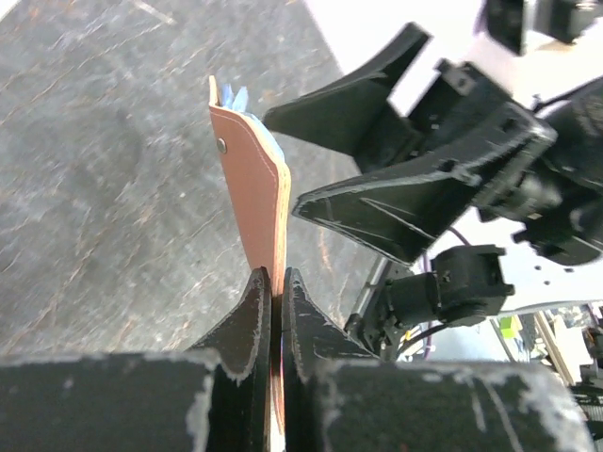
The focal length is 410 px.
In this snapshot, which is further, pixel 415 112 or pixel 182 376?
pixel 415 112

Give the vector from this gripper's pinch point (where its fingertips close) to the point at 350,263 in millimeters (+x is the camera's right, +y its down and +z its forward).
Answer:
(71, 28, 372)

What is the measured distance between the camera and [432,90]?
27.9 cm

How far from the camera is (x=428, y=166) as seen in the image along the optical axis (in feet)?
0.690

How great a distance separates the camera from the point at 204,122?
0.390 metres

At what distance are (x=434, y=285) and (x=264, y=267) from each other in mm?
411

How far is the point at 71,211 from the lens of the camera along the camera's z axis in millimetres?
261

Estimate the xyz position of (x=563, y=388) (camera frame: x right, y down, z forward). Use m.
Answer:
(0.021, 0.013, 0.033)

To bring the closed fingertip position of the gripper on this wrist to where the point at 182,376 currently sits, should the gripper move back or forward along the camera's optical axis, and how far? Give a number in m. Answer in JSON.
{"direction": "back", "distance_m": 0.117}

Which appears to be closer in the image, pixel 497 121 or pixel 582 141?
pixel 497 121

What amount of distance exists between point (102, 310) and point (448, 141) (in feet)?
0.790

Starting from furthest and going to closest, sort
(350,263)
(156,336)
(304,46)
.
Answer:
(304,46) → (350,263) → (156,336)

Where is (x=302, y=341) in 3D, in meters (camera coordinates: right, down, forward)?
(0.000, 0.023, 0.082)

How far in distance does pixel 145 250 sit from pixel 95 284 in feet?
0.153

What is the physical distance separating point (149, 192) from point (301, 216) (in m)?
0.154

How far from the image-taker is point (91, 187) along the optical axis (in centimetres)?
27.8

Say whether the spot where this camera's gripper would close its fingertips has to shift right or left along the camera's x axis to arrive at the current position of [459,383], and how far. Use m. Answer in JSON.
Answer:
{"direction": "right", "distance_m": 0.021}

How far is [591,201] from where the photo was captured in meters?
0.279

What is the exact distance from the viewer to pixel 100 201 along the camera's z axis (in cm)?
28.0

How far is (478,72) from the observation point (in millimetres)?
250

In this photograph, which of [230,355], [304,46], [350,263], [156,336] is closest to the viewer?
[230,355]

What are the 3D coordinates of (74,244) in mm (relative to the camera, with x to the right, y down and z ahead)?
(-147, 12, 256)

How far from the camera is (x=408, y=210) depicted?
0.230 metres

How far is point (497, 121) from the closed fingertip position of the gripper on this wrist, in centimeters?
13.7

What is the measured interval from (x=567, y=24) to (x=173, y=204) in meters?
0.279

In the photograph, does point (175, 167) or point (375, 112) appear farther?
point (175, 167)

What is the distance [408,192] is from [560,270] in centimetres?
32.4
